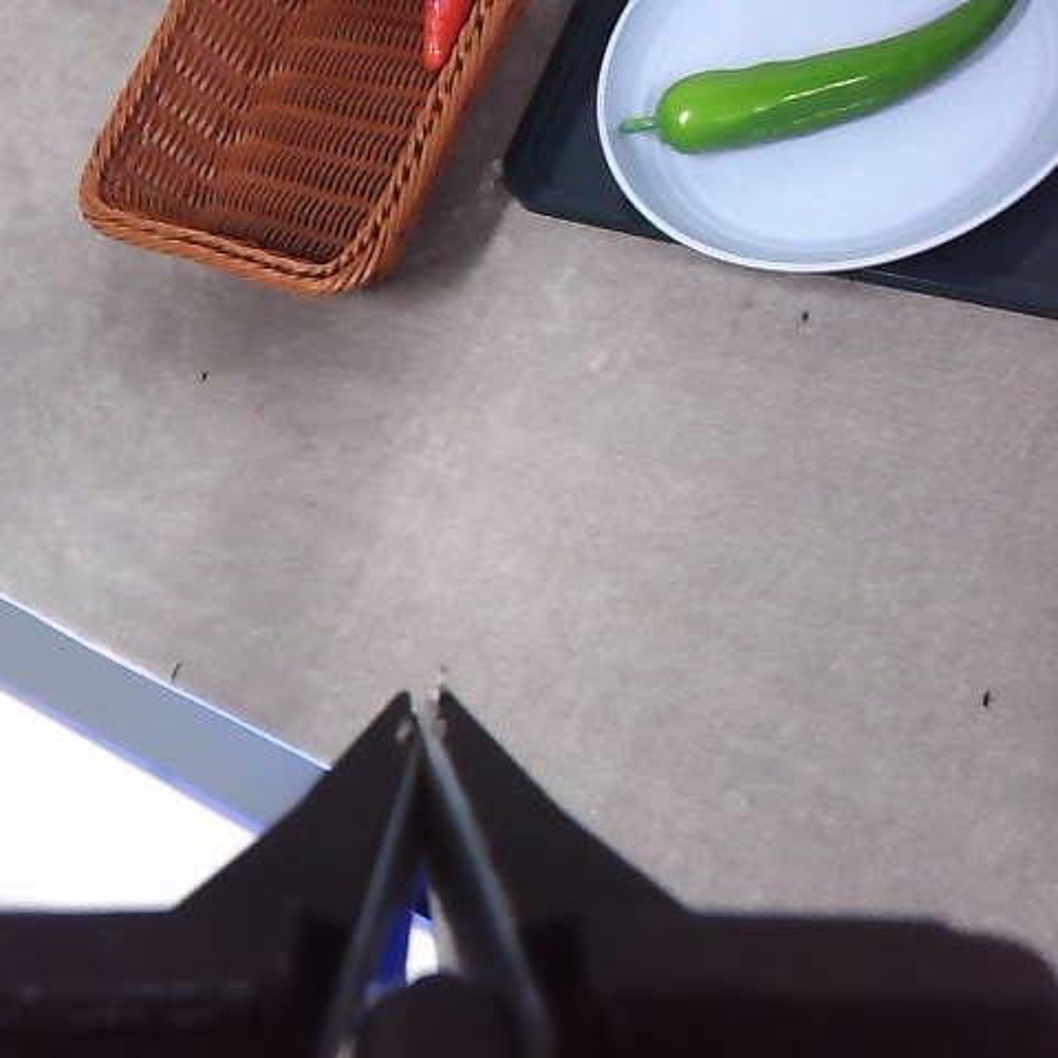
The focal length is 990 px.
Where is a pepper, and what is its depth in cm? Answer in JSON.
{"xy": [821, 89], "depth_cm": 40.5}
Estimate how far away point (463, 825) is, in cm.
9.5
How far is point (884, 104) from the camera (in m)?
0.412
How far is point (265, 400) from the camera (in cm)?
51.2
